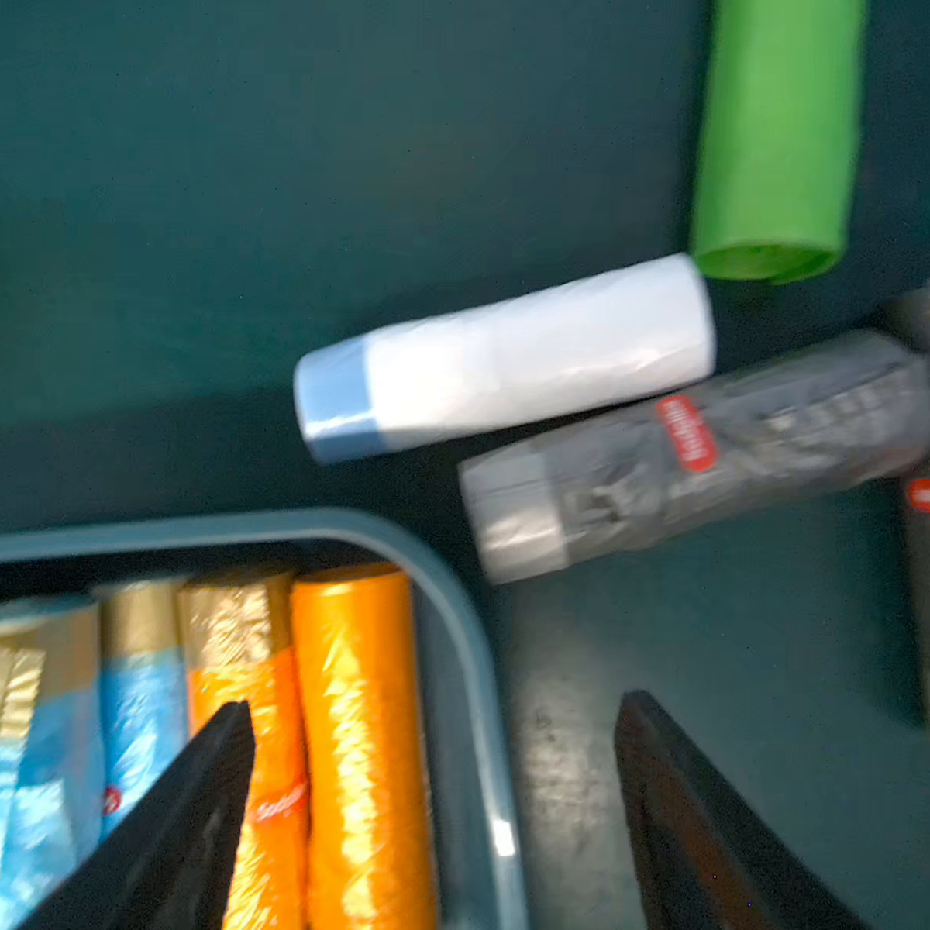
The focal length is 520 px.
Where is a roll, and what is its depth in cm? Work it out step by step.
Position in the image: (374, 889)
Edges: (309, 752), (423, 745)
Apparent size = √((423 − 309)² + (752 − 745)²) = 114 px
Physical size ≈ 4.3 cm
Depth = focal length × physical size ÷ apparent size = 520 × 4.3 ÷ 114 = 19.6 cm
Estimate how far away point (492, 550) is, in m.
0.183
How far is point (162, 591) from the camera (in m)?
0.211
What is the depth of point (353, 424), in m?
0.198
